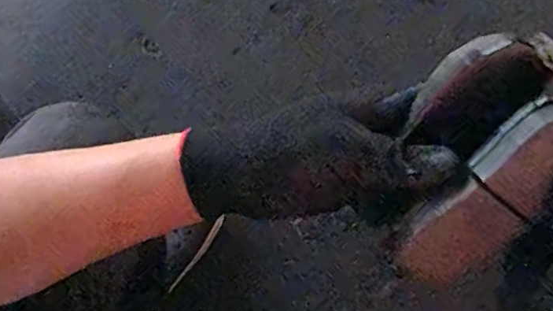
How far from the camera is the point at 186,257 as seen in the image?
43.0 cm

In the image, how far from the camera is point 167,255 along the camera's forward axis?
424mm

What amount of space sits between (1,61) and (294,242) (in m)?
0.873

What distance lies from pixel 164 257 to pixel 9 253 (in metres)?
0.120

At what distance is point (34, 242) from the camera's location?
0.336 m

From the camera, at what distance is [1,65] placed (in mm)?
1093

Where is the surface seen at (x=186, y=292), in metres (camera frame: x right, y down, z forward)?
(-0.071, 0.108, 0.438)

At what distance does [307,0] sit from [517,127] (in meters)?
0.807

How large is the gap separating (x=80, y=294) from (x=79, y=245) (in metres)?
0.071

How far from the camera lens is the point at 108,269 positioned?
40.7 cm

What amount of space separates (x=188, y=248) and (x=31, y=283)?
0.118 m

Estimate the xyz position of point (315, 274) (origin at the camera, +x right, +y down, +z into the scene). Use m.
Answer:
(0.032, 0.099, 0.465)

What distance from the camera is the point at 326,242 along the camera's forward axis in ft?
1.519

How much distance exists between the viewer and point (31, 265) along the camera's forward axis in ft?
1.129

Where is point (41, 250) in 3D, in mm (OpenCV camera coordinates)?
(-146, 59, 339)

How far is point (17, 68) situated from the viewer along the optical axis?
3.581 ft

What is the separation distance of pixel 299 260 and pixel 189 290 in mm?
93

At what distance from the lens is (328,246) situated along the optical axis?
0.467 metres
